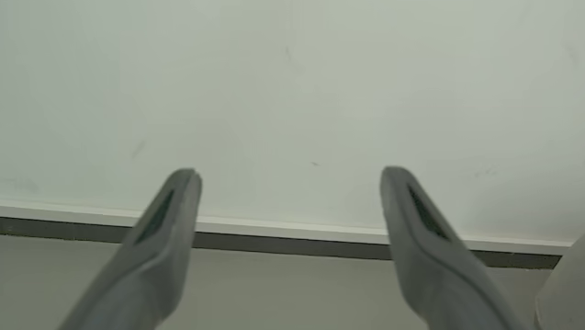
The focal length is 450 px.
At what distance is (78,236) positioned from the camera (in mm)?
762

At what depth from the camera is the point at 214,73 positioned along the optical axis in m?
0.638

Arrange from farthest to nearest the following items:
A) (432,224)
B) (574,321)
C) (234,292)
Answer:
1. (234,292)
2. (574,321)
3. (432,224)

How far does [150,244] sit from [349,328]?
2.329ft

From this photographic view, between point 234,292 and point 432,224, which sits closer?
point 432,224

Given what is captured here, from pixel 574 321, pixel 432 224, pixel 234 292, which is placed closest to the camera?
pixel 432 224

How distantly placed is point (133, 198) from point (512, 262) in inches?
29.20

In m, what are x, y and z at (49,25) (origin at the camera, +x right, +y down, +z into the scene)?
(-0.323, -0.186, 0.576)

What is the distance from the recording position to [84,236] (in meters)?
0.763

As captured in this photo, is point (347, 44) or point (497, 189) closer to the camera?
point (347, 44)

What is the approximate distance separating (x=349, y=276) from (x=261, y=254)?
0.167 m

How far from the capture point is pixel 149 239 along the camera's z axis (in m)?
0.089

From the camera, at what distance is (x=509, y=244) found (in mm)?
888

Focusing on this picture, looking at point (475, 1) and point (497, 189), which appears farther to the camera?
point (497, 189)

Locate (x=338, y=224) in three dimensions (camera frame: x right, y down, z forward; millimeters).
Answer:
(84, 108, 825)

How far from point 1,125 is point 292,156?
44.3 centimetres

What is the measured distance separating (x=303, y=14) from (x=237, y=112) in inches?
6.92

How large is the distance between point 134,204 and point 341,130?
36.6cm

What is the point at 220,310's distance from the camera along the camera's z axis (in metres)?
0.723

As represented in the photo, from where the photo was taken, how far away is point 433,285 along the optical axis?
0.079 meters

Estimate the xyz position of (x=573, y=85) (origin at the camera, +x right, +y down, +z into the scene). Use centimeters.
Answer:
(44.7, -12.6, 71.1)

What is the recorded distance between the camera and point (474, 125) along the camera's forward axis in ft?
2.407

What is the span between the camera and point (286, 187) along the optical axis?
2.512ft
